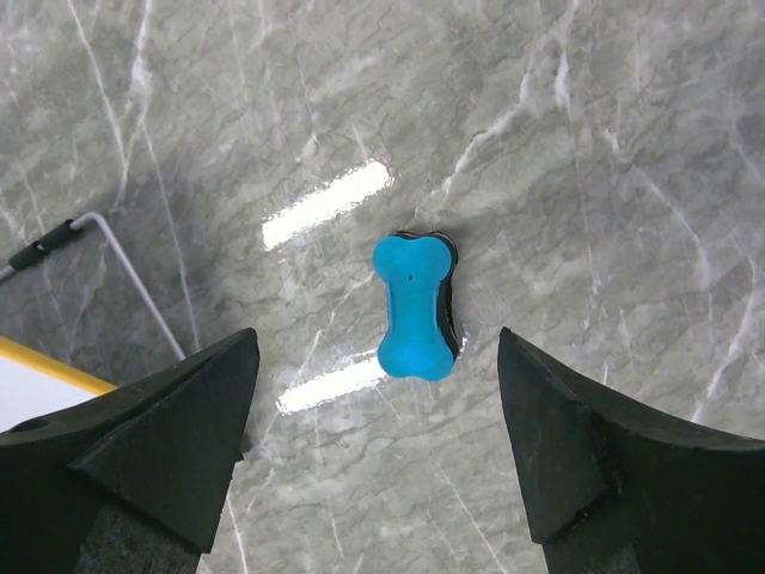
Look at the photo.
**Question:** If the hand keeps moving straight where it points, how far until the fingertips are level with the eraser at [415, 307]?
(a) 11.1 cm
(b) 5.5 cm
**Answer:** (b)

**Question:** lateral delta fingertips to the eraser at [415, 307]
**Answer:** 1.6 cm right

